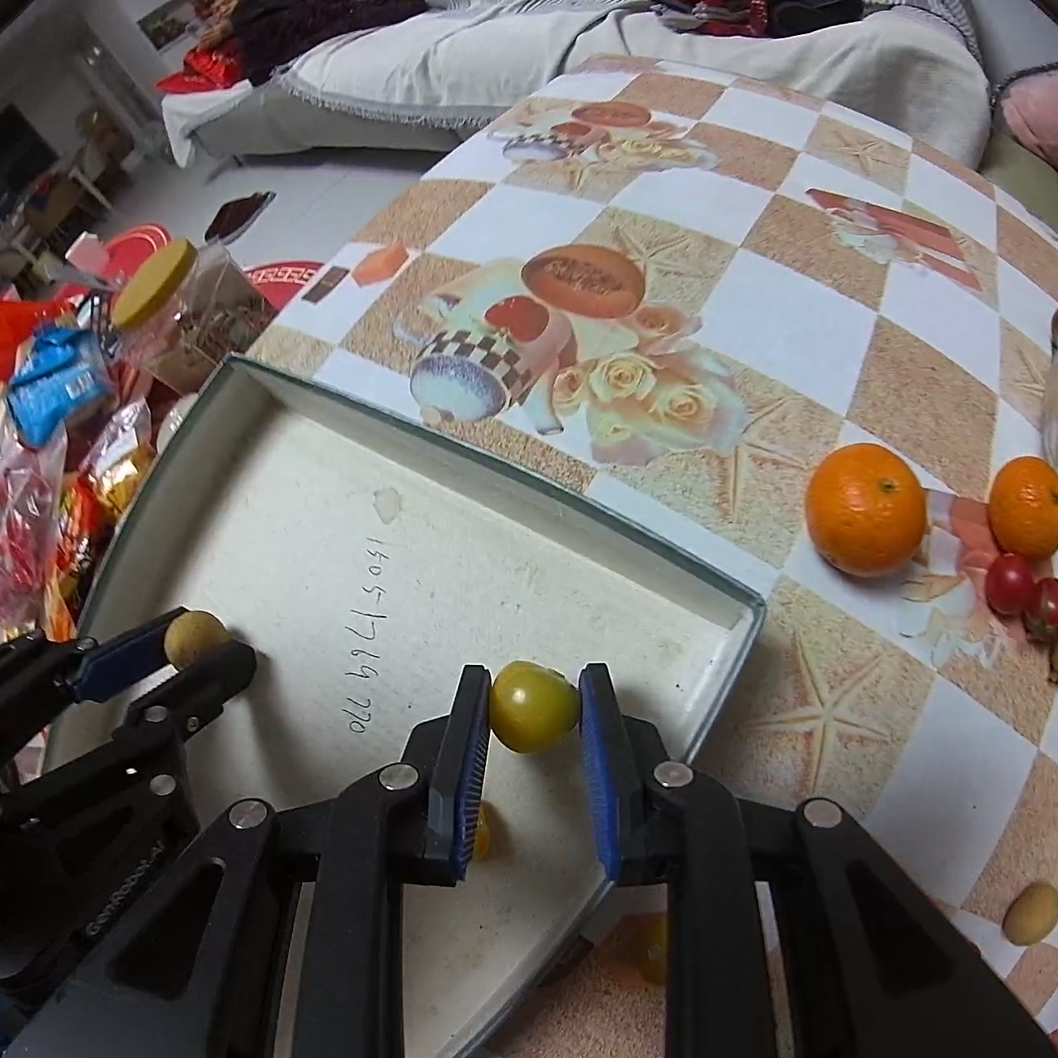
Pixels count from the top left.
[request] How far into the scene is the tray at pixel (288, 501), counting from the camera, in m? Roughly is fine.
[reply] 0.18 meters
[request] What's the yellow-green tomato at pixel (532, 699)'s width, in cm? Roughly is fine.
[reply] 2 centimeters
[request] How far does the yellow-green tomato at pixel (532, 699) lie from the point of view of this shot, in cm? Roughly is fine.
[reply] 11 centimeters
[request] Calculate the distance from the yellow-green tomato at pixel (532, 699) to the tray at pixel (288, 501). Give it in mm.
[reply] 125 millimeters
